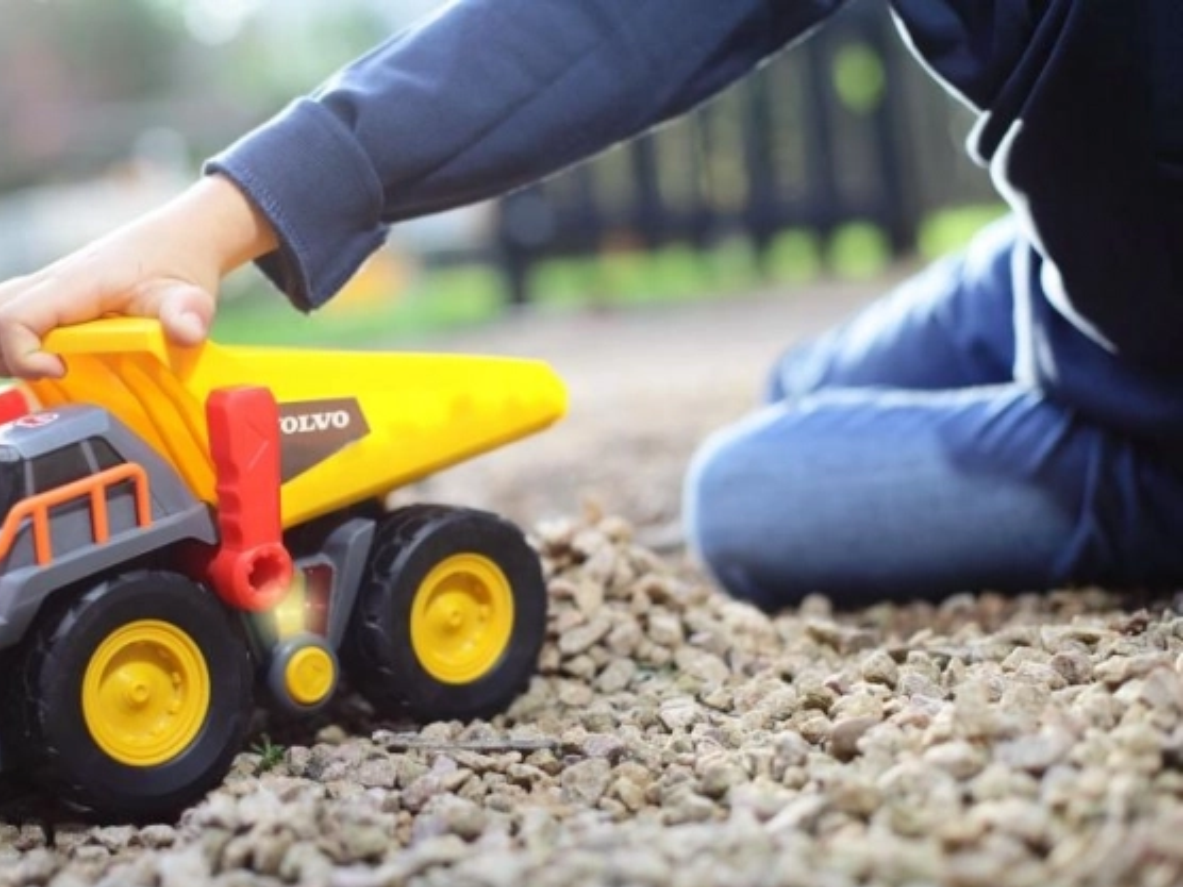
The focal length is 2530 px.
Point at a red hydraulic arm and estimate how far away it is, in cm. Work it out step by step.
Pixel: (247, 498)
Edges: (241, 388), (254, 609)
Size in the image = √((254 - 241)² + (609 - 388)²) = 221 px
Actual size ≈ 7.4 cm
Distance from the camera = focal length · actual size / size in the image = 2530 · 7.4 / 221 = 84.7 cm
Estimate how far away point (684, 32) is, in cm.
94.8
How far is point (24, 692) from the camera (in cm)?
80.4
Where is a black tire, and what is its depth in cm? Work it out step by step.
Pixel: (135, 696)
Edges: (86, 807), (188, 579)
Size in the image = √((188 - 86)² + (807 - 579)²) = 250 px
Actual size ≈ 8.1 cm
Distance from the camera = focal length · actual size / size in the image = 2530 · 8.1 / 250 = 82.0 cm
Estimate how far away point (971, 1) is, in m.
0.920
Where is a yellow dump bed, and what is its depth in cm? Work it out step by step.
Pixel: (318, 405)
Edges: (32, 383), (552, 422)
Size in the image = √((552 - 32)² + (422 - 383)²) = 521 px
Actual size ≈ 18.1 cm
Distance from the camera = focal length · actual size / size in the image = 2530 · 18.1 / 521 = 87.9 cm
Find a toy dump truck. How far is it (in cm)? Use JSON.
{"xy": [177, 568], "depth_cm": 86.1}
